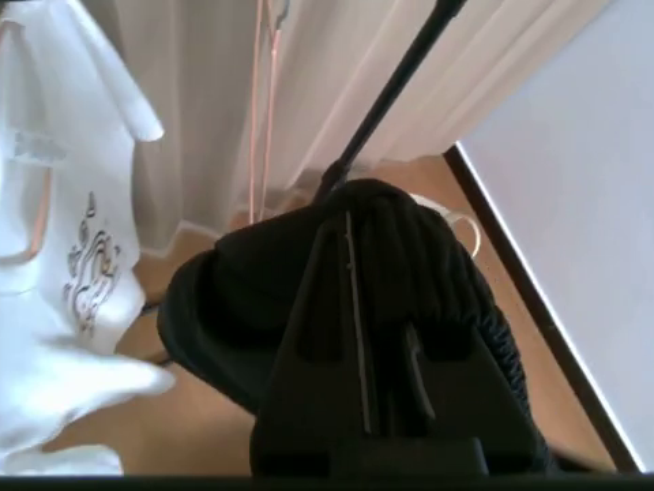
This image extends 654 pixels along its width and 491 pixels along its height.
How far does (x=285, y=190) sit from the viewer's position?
137.4 centimetres

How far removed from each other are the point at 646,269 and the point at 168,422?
1.42 meters

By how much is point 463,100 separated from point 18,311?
1.33 metres

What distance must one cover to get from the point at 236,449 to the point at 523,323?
1.12 meters

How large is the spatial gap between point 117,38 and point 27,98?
0.24 m

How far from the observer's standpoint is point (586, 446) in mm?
1557

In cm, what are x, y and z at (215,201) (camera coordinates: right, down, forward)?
(-30.3, -12.2, 122.4)

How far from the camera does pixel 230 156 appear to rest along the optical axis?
1.01 meters

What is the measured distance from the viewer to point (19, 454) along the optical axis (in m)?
0.34

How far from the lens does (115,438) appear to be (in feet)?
3.76

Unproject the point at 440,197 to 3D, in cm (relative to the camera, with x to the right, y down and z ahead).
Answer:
(45.5, -19.5, 178.0)

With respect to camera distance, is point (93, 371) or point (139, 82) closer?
point (93, 371)

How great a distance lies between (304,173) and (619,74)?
92.1cm

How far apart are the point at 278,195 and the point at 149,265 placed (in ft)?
1.44

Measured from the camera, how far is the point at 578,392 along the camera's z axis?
1.61 m

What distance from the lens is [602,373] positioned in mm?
1517

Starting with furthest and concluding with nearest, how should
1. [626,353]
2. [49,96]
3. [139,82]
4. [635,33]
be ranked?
1. [626,353]
2. [635,33]
3. [139,82]
4. [49,96]

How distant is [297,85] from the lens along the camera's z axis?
925 millimetres

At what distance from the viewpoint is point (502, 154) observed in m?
1.61

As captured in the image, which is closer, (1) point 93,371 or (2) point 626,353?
(1) point 93,371

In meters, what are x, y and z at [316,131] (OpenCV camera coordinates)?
(-0.024, -0.274, 1.073)

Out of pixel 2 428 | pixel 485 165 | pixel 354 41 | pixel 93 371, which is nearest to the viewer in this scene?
pixel 2 428

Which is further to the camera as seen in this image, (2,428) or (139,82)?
(139,82)
